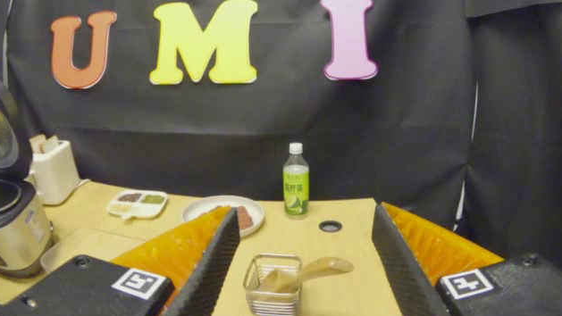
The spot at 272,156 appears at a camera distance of 92 centimetres.
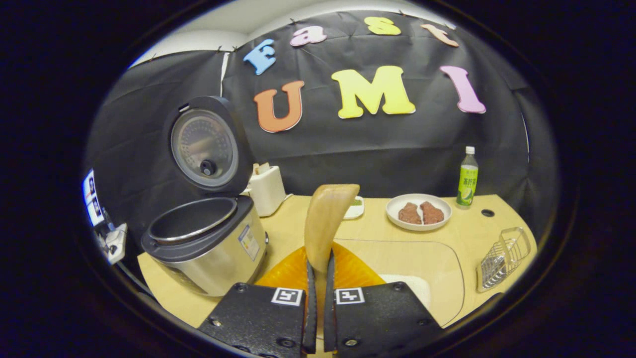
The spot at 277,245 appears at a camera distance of 37 centimetres.
